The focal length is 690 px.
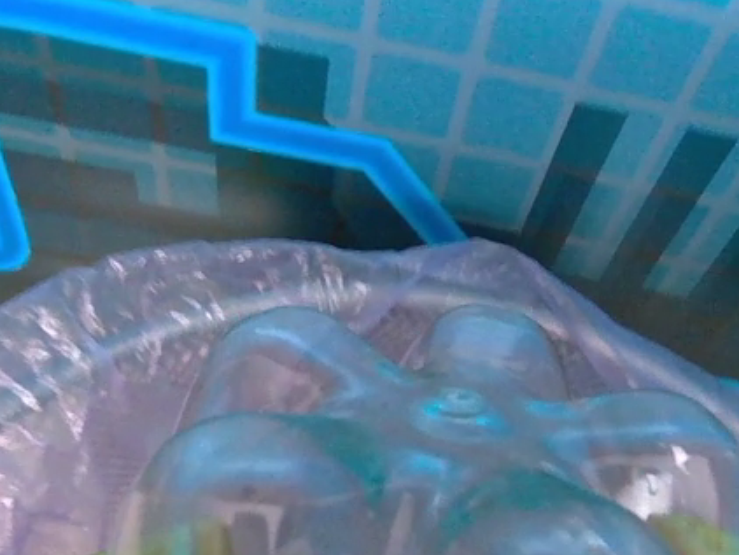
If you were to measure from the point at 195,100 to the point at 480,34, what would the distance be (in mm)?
108

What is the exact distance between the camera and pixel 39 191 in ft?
1.000

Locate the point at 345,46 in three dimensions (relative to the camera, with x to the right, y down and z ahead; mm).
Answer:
(-8, -79, 238)

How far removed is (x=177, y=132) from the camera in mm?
274

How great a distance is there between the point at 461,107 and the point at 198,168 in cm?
11.0

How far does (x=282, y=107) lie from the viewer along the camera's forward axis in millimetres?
259

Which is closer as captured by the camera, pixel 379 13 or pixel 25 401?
pixel 25 401

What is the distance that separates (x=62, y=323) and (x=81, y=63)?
13.6 cm

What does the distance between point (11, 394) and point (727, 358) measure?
1.044 feet

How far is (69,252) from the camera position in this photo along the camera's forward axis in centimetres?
33.1

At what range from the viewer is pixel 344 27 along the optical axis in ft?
0.765

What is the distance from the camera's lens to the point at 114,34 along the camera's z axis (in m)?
0.246

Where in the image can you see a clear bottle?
(438, 522)

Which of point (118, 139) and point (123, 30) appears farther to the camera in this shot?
point (118, 139)

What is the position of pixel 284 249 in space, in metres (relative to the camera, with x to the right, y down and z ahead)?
(-0.021, -0.007, 0.178)

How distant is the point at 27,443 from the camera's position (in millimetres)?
146

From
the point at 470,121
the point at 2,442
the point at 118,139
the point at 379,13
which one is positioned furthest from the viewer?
the point at 118,139

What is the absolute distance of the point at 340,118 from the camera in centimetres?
25.9
